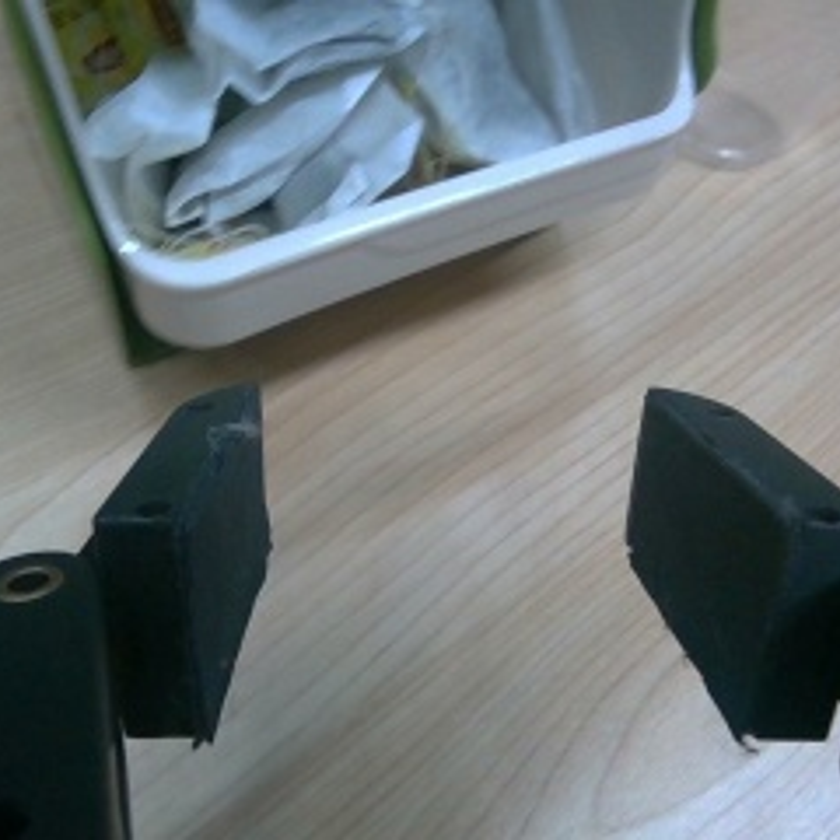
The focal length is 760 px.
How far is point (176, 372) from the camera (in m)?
0.20
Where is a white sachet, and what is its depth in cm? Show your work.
Location: (236, 173)
Opposite edges: (174, 225), (349, 70)
Apparent size = sqrt((349 - 174)^2 + (225 - 70)^2) = 234 px
True size: about 5.2 cm
Distance = focal length * true size / apparent size = 760 * 5.2 / 234 = 16.9 cm
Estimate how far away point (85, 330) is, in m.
0.20
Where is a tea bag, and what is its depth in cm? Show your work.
Location: (271, 43)
Opposite edges: (194, 52), (400, 52)
Apparent size = 400 - 194 = 206 px
True size: about 4.4 cm
Distance = focal length * true size / apparent size = 760 * 4.4 / 206 = 16.2 cm
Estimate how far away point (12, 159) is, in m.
0.23
